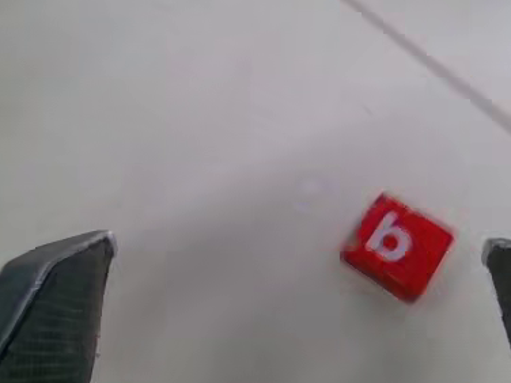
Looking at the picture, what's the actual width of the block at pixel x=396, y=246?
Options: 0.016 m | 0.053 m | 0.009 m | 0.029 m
0.029 m
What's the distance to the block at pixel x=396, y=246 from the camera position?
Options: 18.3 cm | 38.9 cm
18.3 cm
